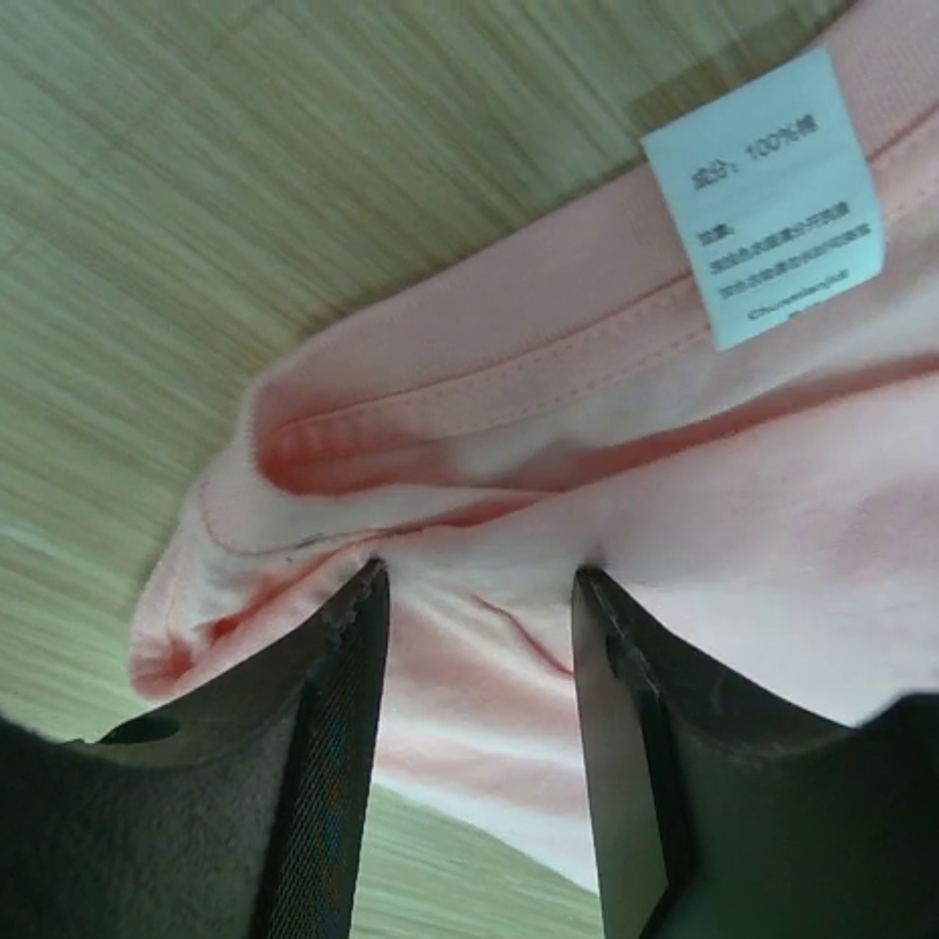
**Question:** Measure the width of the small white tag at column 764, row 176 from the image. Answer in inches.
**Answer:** 1.1

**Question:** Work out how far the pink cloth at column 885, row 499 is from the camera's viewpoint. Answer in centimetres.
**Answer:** 15.4

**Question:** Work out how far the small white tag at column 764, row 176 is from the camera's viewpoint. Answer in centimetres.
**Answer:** 10.9

